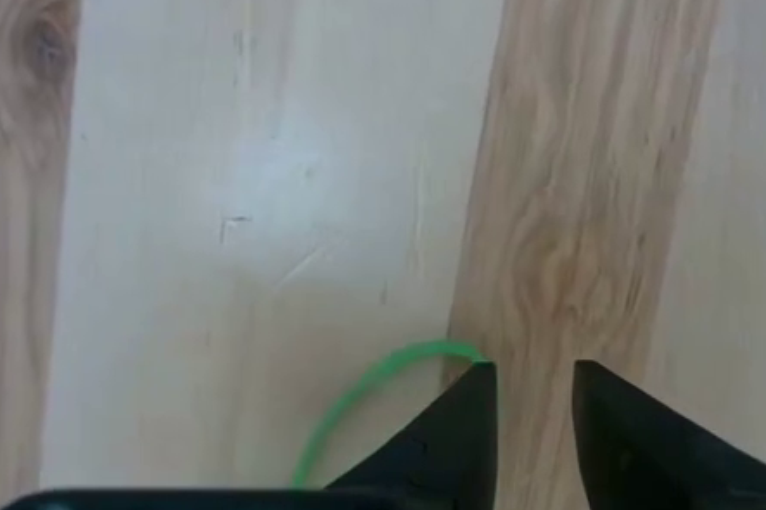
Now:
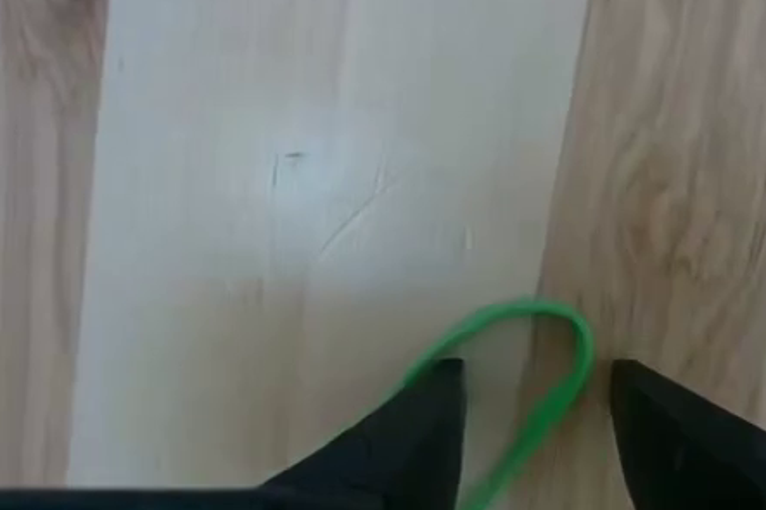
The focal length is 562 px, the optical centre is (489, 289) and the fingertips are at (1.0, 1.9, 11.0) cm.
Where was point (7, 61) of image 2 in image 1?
out of view
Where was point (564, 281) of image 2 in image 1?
[470, 325]
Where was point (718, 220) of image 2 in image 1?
[600, 274]
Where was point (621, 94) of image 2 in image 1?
[516, 170]
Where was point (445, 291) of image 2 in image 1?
[369, 334]
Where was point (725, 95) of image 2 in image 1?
[604, 170]
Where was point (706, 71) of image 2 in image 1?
[588, 151]
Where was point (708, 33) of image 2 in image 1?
[589, 120]
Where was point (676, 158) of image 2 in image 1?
[564, 222]
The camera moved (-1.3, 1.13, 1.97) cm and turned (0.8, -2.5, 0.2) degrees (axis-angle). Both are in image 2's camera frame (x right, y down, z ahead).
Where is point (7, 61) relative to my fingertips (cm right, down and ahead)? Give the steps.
Match in image 1: out of view, so can't triangulate
Depth ≈ 10.2 cm
Right of the camera ≈ -8.9 cm
Down from the camera ≈ -4.2 cm
Offset = (right, down, depth) - fingertips = (-8.9, -4.2, 10.2) - (1.0, 1.9, 11.0) = (-9.9, -6.1, -0.8) cm
Between the fingers? no
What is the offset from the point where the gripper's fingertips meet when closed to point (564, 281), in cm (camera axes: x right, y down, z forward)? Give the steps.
Match in image 1: (470, 325)
Lens distortion: small
Corrected for the turn = (470, 325) rotated by (-0.8, 2.5, -0.2) degrees = (495, 333)
Parallax in x = 495 - 564 = -69 px
Pixels from centre = 495 - 489 = 6 px
Depth = (focal length * move right - pixels from centre * move ahead) / parallax = (562 * (-1.3) - 6 * 1.97) / (-69) = (-730.6 - 11.82) / (-69) = -742.42 / (-69) = 10.8 cm
Right of the camera = (x - centre x) * depth / focal length = (564 - 489) * 10.8 / 562 = 1.4 cm
Down from the camera = (y - centre y) * depth / focal length = (281 - 289) * 10.8 / 562 = -0.2 cm
Offset = (right, down, depth) - fingertips = (1.4, -0.2, 10.8) - (1.0, 1.9, 11.0) = (0.4, -2.1, -0.2) cm
Between the fingers? no
